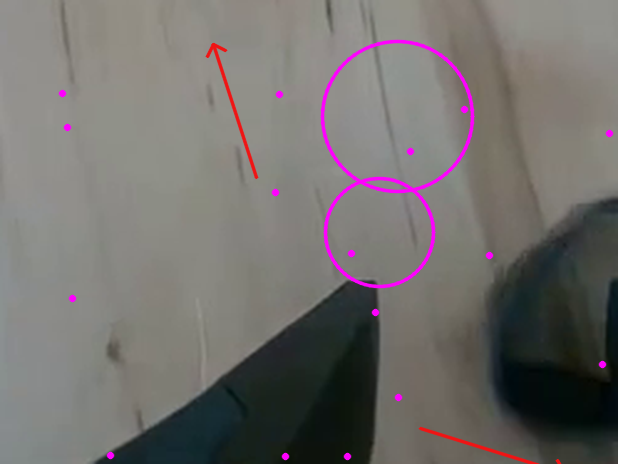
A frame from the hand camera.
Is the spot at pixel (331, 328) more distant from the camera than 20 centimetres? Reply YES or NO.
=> NO
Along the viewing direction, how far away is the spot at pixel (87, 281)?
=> 12.7 centimetres
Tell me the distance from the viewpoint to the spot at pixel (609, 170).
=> 11.9 centimetres
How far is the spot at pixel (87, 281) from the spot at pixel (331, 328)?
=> 5.2 centimetres
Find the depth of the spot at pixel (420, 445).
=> 11.7 centimetres
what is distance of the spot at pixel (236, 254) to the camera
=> 12.5 centimetres
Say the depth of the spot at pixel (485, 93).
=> 12.3 centimetres
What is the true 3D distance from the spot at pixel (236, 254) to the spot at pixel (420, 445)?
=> 3.9 centimetres
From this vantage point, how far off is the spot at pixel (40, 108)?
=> 13.2 centimetres
